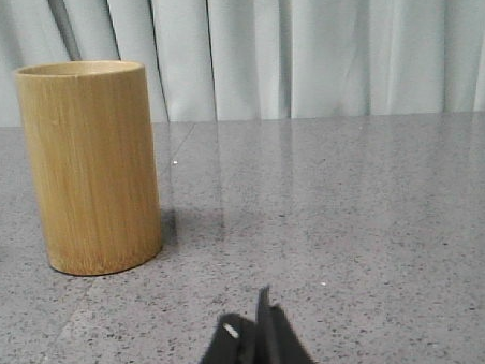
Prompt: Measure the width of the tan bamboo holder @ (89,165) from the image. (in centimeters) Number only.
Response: 7.7

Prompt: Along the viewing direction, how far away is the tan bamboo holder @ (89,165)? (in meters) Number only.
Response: 0.323

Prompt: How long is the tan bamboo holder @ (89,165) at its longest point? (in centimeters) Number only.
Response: 15.2

